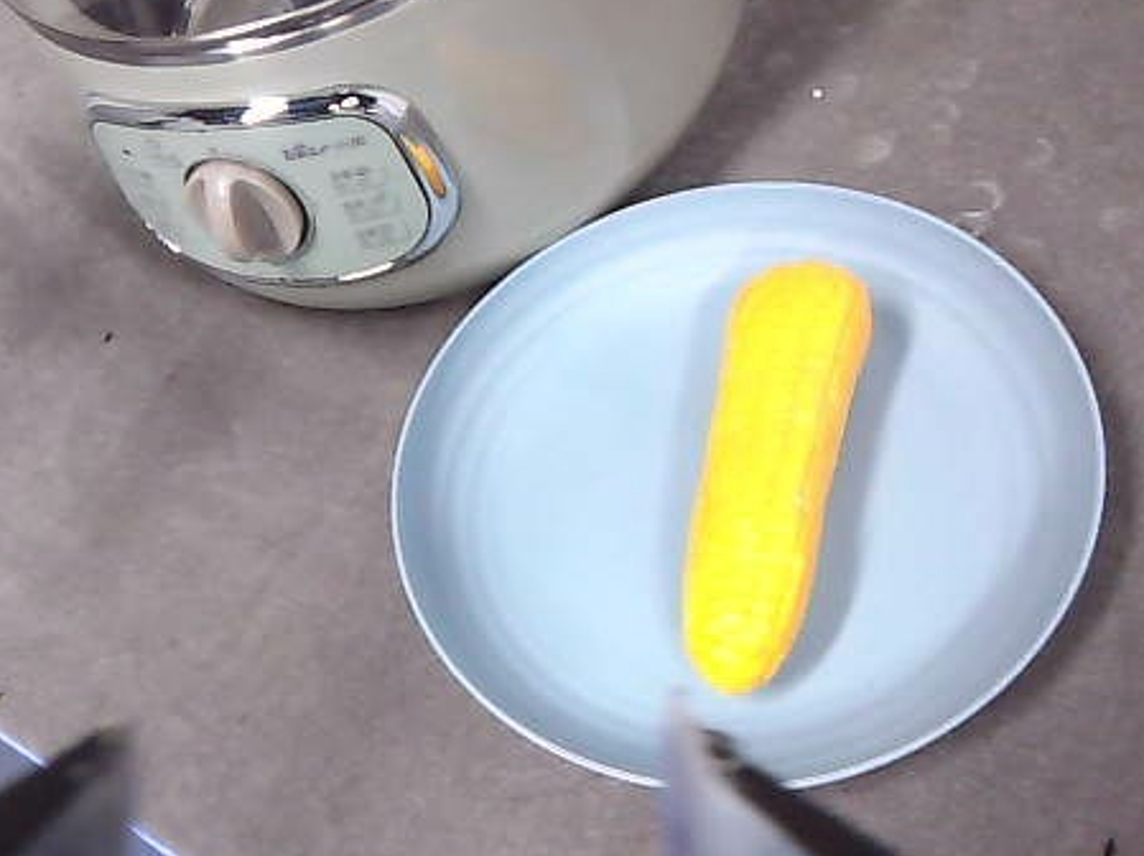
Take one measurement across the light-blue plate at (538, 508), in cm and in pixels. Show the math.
Actual span: about 20.0 cm
Edges: (393, 478), (1107, 490)
Span in pixels = sqrt((1107 - 393)^2 + (490 - 478)^2) = 714 px
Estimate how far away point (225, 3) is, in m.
0.435
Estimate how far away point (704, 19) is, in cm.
37.5
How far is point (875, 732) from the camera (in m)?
0.301
